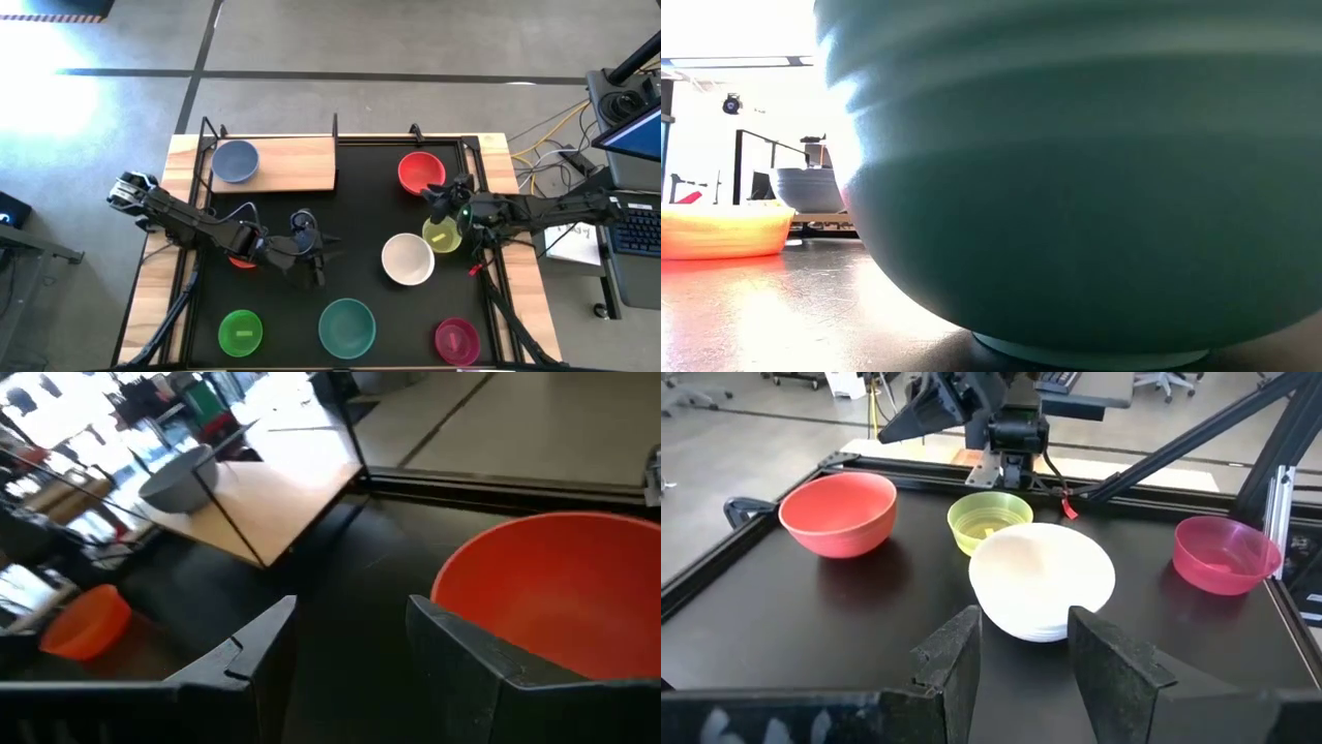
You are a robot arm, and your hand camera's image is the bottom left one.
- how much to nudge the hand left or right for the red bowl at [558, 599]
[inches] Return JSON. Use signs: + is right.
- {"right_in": 6.0}
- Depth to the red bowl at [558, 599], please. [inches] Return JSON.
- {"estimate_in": 9.3}
